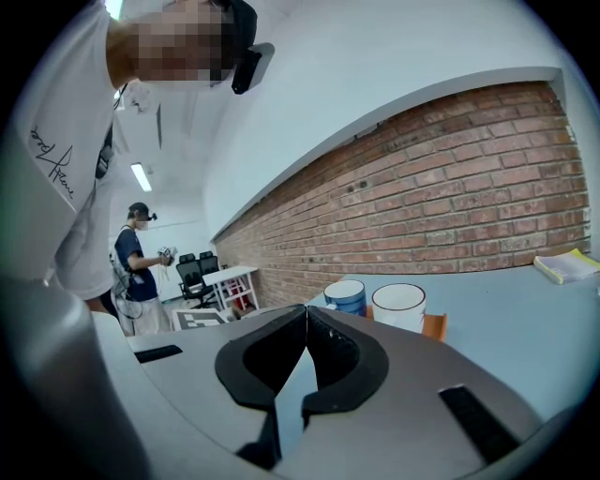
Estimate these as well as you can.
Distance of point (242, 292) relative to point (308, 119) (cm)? 167.6 cm
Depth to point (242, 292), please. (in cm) 147.3 cm
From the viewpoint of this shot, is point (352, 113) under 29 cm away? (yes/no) no
